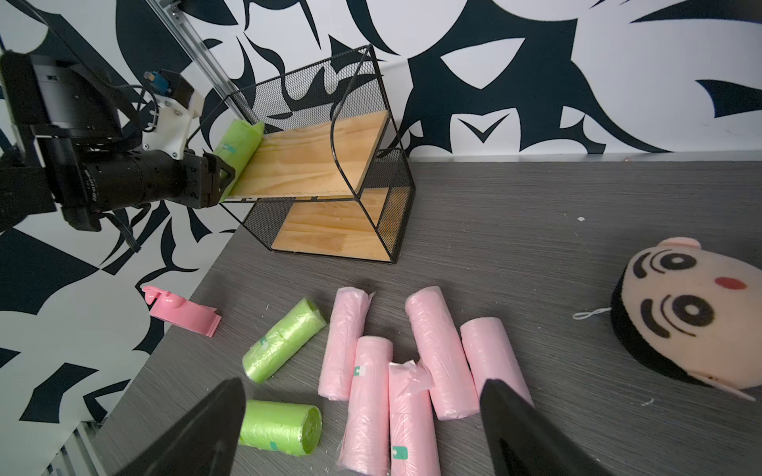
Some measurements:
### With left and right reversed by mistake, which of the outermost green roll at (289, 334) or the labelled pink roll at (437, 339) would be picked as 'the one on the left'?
the labelled pink roll

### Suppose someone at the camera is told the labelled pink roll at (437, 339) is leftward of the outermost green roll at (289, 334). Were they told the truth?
no

